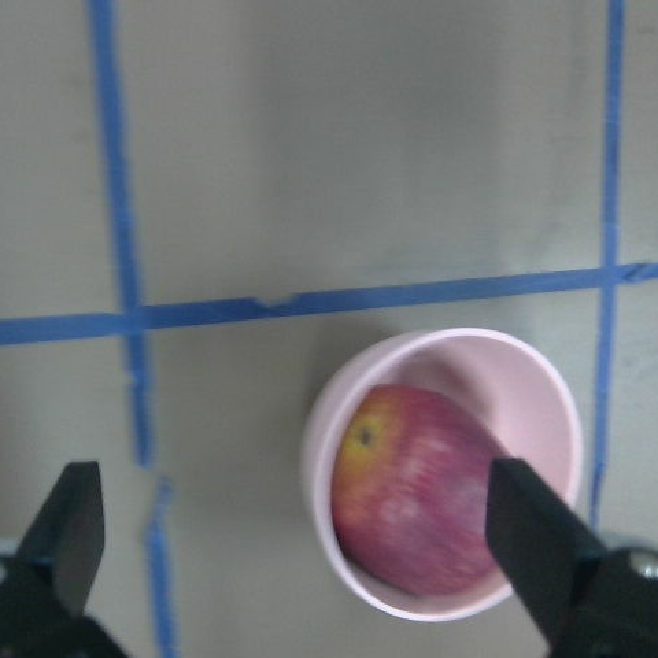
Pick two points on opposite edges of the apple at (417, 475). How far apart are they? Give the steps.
Actual span ~ 7.9 cm
Edge pixels: (406, 592), (426, 391)
Span in the image = sqrt((426 - 406)**2 + (592 - 391)**2) = 202 px
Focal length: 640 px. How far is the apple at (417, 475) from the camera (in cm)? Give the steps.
Distance from the camera = focal length * actual span / span in the image = 640 * 7.9 / 202 = 25.0 cm
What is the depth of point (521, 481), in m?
0.131
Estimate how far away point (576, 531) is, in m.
0.112
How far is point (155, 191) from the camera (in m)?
0.255
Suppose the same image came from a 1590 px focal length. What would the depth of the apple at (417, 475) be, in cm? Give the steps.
Distance from the camera = focal length * actual span / span in the image = 1590 * 7.9 / 202 = 62.2 cm
